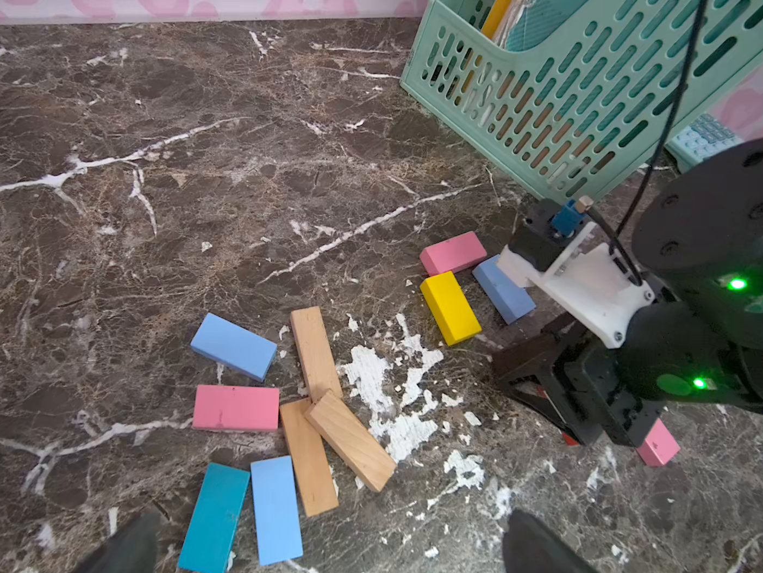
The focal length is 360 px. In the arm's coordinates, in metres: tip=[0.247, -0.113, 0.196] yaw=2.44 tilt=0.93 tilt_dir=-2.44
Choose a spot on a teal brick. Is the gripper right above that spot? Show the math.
Teal brick: at (213, 518)
Spot straight below the gripper: (279, 517)
Error right in the image ≈ -0.043 m
Error up in the image ≈ 0.000 m
Image right, in the arm's axes = (cos(yaw), sin(yaw)) = (cos(2.44), sin(2.44)) = (-0.764, 0.645)
Image up, in the arm's axes = (-sin(yaw), cos(yaw)) = (-0.645, -0.764)
Move = error right × image right + error up × image up = -0.043 × (-0.764, 0.645) + 0.000 × (-0.645, -0.764) = (0.033, -0.028) m
Target = tip + move = (0.247, -0.113) + (0.033, -0.028) = (0.280, -0.141) m
Length of the move = √(0.033² + (-0.028)²) = 0.043 m
Lined up (within 0.02 m)? 0.043 ≥ 0.02, so no
